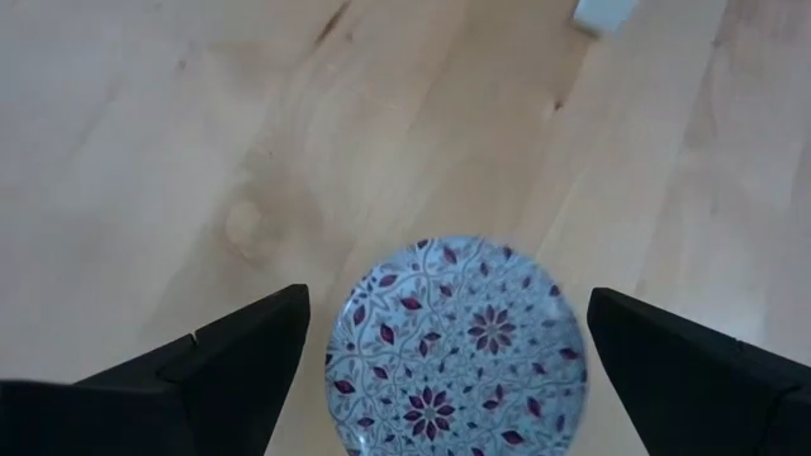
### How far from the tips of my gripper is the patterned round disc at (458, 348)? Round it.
Roughly 2 centimeters.

